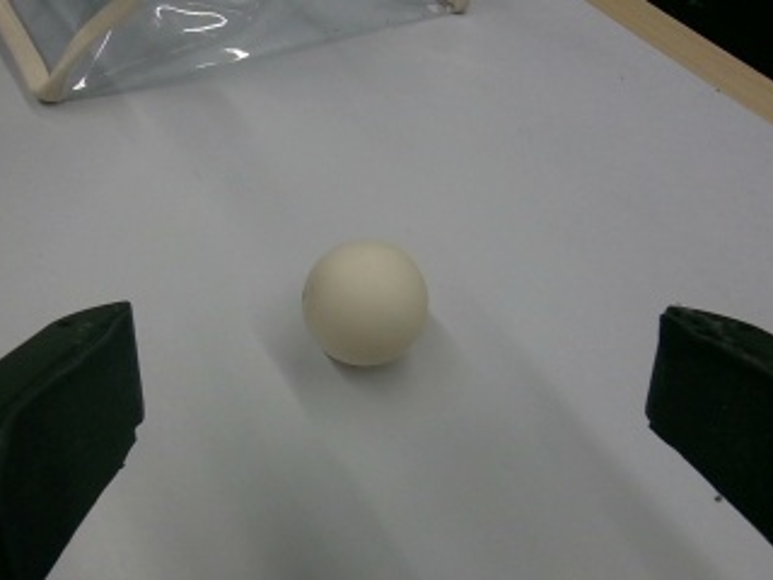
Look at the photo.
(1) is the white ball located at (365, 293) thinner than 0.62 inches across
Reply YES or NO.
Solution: NO.
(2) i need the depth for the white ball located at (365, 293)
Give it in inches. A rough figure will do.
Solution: 6 inches.
